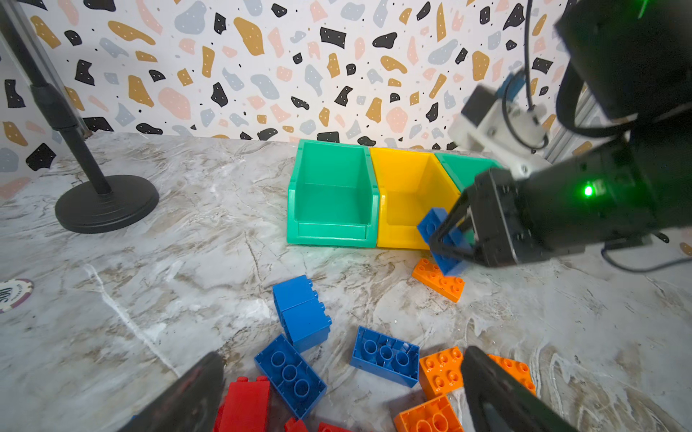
Let me know the depth of the spot at pixel column 560, row 213. In cm, please. Roughly is fine. Reply in plain English. Its depth is about 15 cm.
Which of the two, the spot at pixel column 279, row 298 or the spot at pixel column 505, row 143, is further from the camera? Reply in plain English. That's the spot at pixel column 279, row 298.
Depth comparison between the spot at pixel column 403, row 389 and the spot at pixel column 190, row 176: which is farther? Reply in plain English. It's the spot at pixel column 190, row 176.
Say the depth of the spot at pixel column 86, row 290. In cm, please. Roughly is fine. Reply in plain English. Depth: 26 cm.
From where this photo was taken, how far away is the spot at pixel column 249, row 293, in cm? Roughly is fine. Reply in plain English. Maybe 28 cm.
how far is it the spot at pixel column 505, row 143 to the spot at pixel column 279, row 298
In cm, please. Roughly is fine. Reply in plain English. Around 25 cm, point to point.
